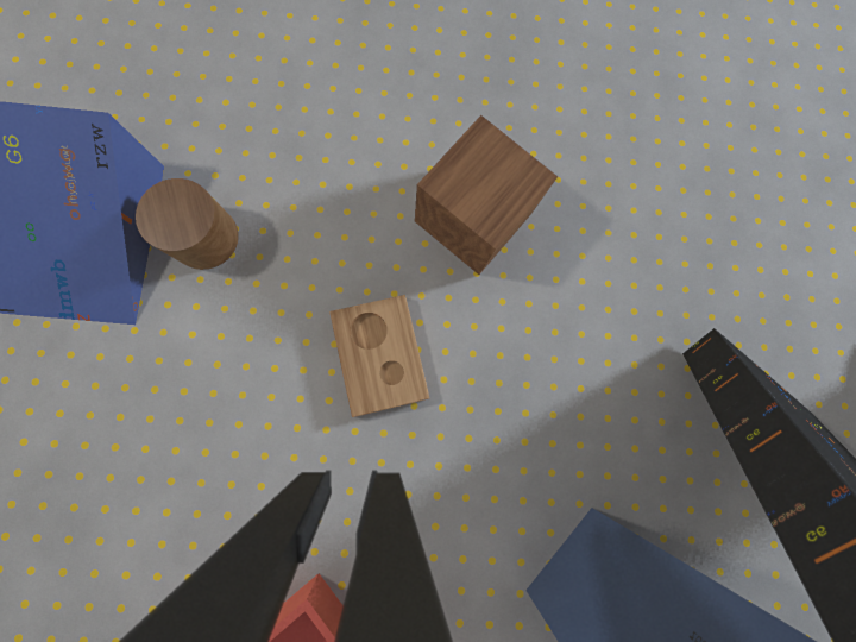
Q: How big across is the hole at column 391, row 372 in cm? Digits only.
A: 1.5
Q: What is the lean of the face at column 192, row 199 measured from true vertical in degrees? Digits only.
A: 90
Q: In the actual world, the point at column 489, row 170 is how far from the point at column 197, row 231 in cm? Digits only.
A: 17.0
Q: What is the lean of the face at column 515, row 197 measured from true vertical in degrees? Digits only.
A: 90
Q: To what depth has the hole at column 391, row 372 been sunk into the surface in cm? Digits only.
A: 0.5
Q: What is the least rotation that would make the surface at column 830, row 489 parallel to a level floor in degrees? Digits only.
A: 90
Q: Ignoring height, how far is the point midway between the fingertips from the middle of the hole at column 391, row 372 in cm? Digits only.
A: 4.0
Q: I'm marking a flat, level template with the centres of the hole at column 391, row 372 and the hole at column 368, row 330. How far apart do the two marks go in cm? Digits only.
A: 3.0
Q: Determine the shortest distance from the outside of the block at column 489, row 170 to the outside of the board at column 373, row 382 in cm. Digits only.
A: 4.4
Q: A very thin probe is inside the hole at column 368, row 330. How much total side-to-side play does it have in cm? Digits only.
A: 2.3
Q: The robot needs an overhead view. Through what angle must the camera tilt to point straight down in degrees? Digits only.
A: 9
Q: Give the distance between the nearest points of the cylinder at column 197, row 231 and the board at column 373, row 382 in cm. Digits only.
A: 7.7
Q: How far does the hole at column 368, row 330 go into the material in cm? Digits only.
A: 0.6
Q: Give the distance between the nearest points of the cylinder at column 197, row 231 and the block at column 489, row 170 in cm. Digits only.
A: 11.7
